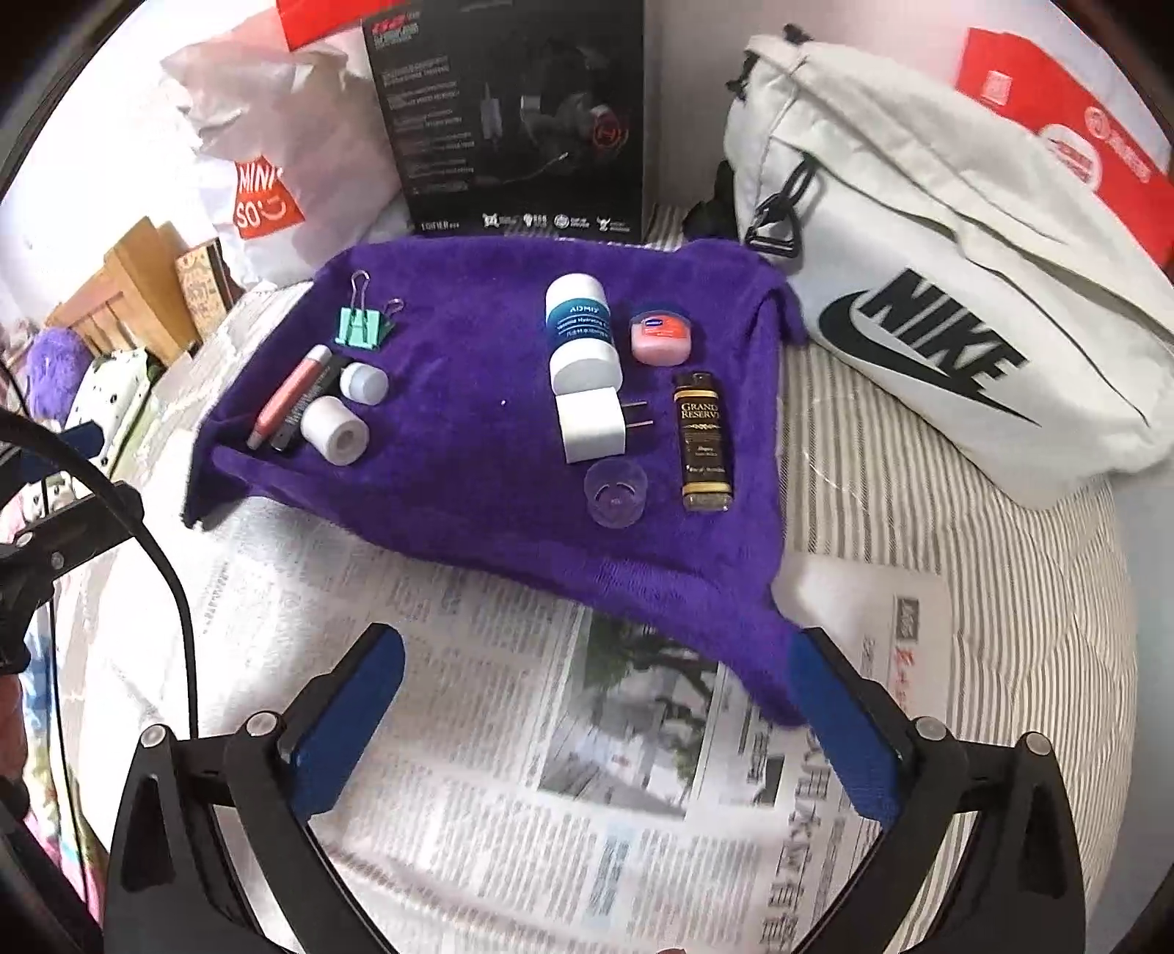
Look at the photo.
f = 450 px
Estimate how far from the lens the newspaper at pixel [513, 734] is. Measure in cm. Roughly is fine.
~16 cm
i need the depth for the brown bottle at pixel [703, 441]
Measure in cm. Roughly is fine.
~21 cm
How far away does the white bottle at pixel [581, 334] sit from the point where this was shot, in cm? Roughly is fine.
~21 cm
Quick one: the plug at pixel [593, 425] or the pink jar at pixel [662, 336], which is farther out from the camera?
the pink jar
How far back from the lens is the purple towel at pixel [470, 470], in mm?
~219 mm
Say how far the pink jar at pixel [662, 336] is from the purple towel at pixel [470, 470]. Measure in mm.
~124 mm
